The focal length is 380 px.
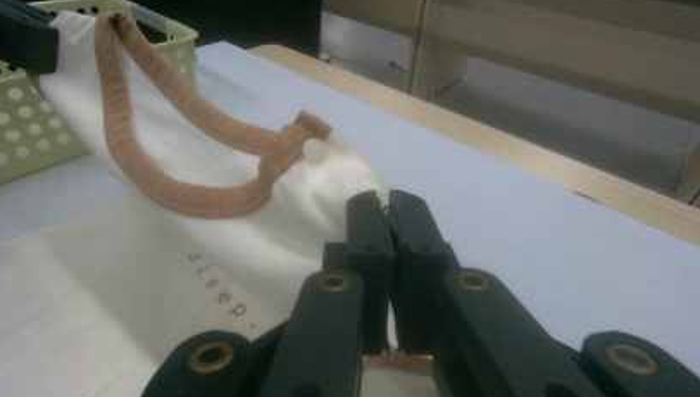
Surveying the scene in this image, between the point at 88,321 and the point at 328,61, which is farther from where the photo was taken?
the point at 328,61

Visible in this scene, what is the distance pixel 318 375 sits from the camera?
0.05 m

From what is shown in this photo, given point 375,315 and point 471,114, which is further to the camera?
point 471,114

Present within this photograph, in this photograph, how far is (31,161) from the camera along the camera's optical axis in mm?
314

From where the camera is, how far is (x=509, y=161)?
416mm

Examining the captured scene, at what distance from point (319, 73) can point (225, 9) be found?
71.3 cm

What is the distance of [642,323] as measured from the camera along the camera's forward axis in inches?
9.45

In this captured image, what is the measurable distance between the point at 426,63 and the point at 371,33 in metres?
1.16

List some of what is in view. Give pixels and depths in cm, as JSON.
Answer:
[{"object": "small shoulder snap", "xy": [314, 149], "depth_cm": 11.0}]

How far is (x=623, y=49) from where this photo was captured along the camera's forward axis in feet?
4.17

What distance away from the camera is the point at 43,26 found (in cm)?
17.1

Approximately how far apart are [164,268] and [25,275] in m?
0.09

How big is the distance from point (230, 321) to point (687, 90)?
63.28 inches

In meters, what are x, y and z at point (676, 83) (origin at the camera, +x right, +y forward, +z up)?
(1.081, 1.232, 0.380)

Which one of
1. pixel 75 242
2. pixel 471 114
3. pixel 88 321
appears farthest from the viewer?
pixel 471 114

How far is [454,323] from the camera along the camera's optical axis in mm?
63

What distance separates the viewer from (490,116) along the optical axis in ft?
6.32

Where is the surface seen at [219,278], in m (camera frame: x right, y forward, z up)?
(-0.087, 0.249, -0.053)
